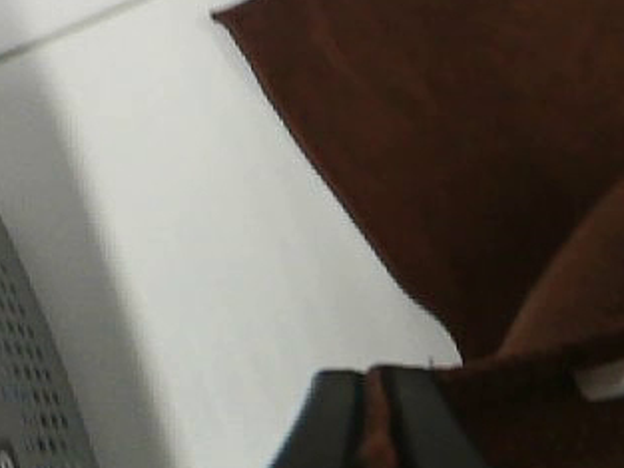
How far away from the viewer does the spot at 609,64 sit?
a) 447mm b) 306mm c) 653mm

a) 447mm

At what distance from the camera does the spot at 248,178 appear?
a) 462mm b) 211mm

a) 462mm

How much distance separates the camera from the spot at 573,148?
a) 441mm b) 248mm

a) 441mm

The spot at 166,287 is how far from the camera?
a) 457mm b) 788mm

a) 457mm

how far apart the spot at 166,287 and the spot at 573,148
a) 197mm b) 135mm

a) 197mm

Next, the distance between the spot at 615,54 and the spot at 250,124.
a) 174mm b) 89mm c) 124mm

a) 174mm

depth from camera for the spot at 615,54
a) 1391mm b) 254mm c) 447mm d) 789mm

c) 447mm

